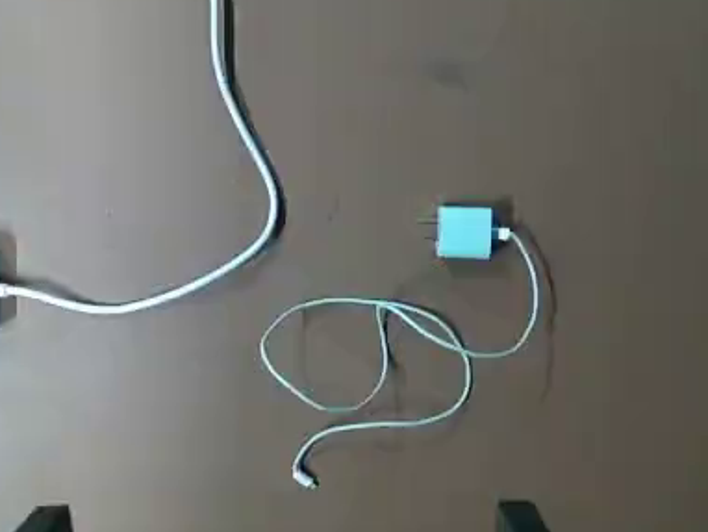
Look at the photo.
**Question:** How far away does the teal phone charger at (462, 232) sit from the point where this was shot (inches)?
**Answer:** 23.4 inches

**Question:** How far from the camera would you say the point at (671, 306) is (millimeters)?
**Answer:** 626 millimeters

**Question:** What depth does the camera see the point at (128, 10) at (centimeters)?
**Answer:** 59.4 centimeters

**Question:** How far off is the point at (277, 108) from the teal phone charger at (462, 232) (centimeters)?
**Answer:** 18.7 centimeters

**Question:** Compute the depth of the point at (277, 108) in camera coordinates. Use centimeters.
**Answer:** 60.5 centimeters

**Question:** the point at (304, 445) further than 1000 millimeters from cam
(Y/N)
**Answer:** N

